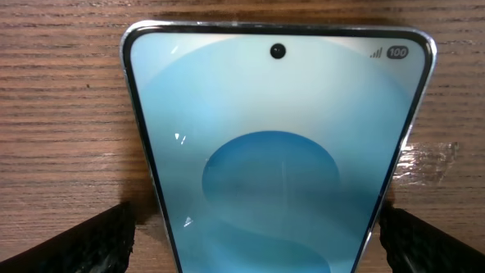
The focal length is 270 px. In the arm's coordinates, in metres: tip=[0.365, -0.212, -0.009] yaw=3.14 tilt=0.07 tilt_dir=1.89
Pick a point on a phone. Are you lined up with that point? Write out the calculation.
Phone: pixel (275, 105)
Where the gripper would land: (260, 220)
Error right in the picture ≈ 0.004 m
Error up in the picture ≈ 0.048 m
Picture right, in the arm's axes = (cos(yaw), sin(yaw)) = (cos(3.14), sin(3.14)) = (-1.000, 0.002)
Picture up, in the arm's axes = (-sin(yaw), cos(yaw)) = (-0.002, -1.000)
Move = error right × picture right + error up × picture up = 0.004 × (-1.000, 0.002) + 0.048 × (-0.002, -1.000) = (-0.004, -0.048) m
Goal = tip + move = (0.365, -0.212) + (-0.004, -0.048) = (0.361, -0.260) m
Length of the move = √((-0.004)² + (-0.048)²) = 0.048 m
Lined up (within 0.02 m)? 0.048 ≥ 0.02, so no
